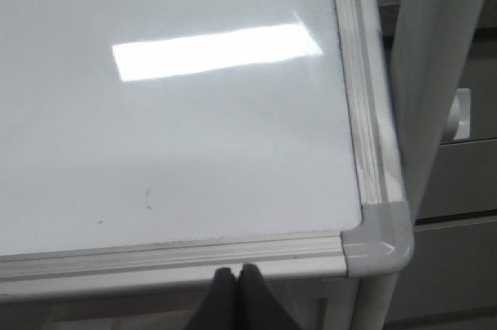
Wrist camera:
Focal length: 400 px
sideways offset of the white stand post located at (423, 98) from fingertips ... 7.7 cm to the right
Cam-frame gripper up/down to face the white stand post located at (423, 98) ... up
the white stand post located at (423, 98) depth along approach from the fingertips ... 6.9 cm
